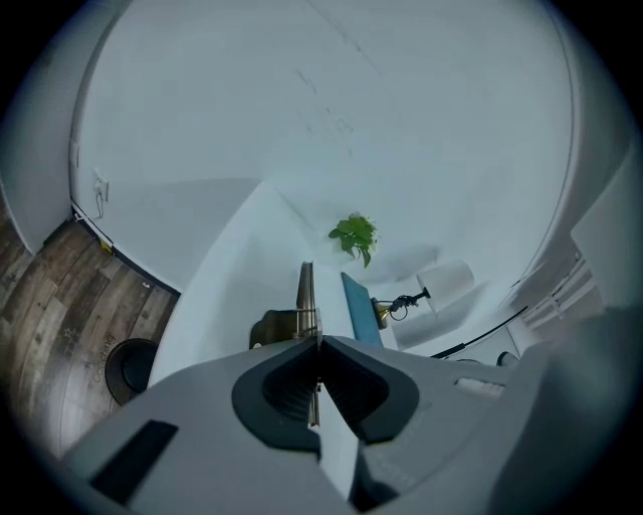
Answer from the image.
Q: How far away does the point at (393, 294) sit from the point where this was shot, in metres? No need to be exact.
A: Roughly 0.65 m from the viewpoint.
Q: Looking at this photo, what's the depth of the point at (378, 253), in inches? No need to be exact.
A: The point at (378, 253) sits about 19 in away.
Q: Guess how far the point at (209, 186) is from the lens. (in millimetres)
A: I'd say 291 mm.
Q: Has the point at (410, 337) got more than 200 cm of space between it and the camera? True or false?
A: False.
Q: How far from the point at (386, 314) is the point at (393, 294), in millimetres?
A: About 150 mm.
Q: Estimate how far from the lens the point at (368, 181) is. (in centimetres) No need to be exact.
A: The point at (368, 181) sits about 32 cm away.
